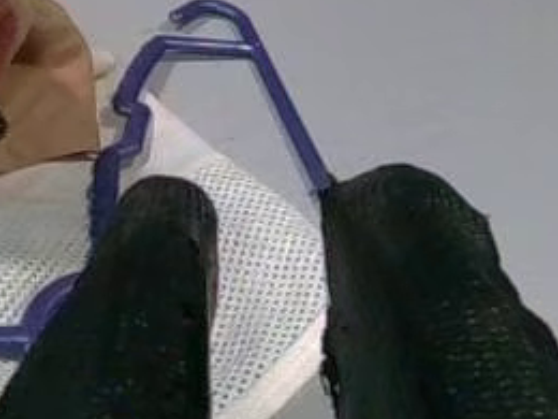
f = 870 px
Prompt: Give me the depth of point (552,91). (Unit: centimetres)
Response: 37.2

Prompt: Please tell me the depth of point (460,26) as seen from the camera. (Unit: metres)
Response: 0.399

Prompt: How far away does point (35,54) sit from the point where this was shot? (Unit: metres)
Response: 0.243

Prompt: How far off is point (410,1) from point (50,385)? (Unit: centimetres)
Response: 36.8

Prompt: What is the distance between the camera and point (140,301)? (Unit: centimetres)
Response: 7.5

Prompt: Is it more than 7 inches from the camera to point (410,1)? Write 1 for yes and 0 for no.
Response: 1

